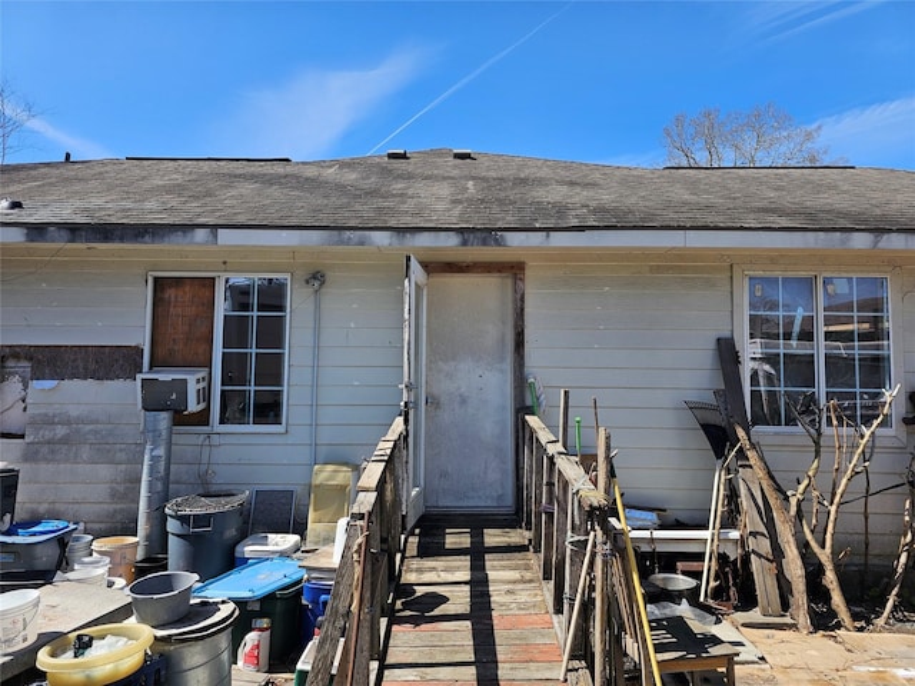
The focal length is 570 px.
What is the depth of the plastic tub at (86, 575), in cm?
435.5
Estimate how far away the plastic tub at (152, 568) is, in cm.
477.7
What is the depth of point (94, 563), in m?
4.543
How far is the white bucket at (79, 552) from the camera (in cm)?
468.0
